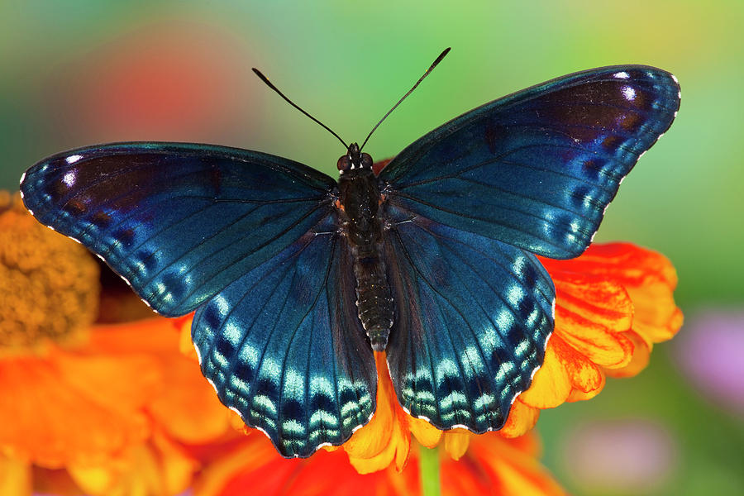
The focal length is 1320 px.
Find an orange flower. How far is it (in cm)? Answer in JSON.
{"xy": [574, 352], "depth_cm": 16.1}
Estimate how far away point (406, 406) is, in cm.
15.7
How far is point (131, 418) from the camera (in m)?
0.17
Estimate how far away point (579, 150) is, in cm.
16.4
